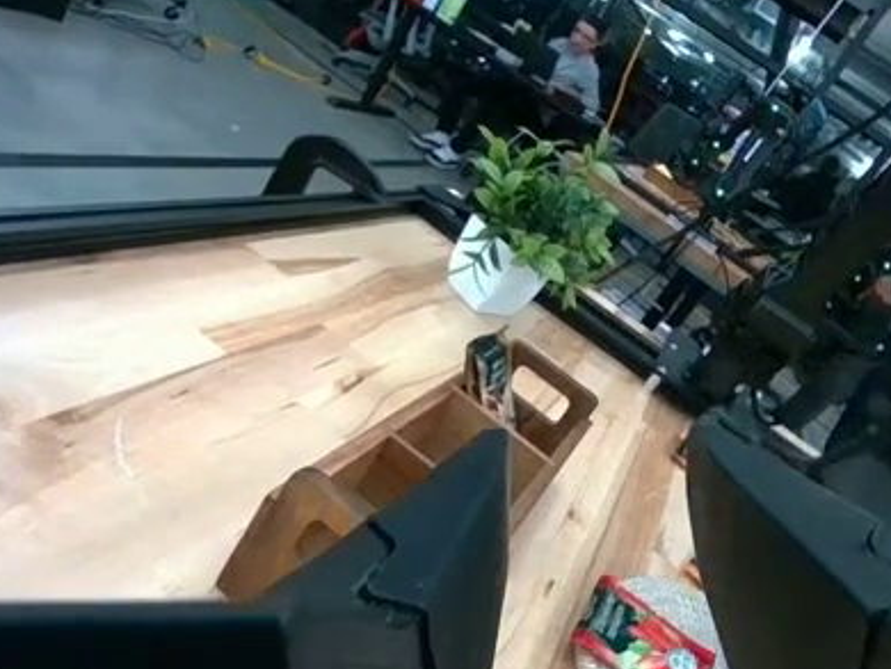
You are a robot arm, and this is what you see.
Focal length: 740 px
> Should the red sachet be moved right or left so that it lands in the horizontal middle of the photo?
A) left B) right
A
> Does going left move the gripper toward the wooden tray @ (373, 469)?
A) Yes B) No
A
> On screen, must the red sachet move down or up to reach the wooden tray @ (373, 469)?
A) down B) up
B
> Would the fingertips undershoot the wooden tray @ (373, 469) if the gripper advanced 11 centimeters?
A) No B) Yes
B
> Would a 10 centimeters forward shift leave the gripper's fingertips beyond the red sachet?
A) No B) Yes
A
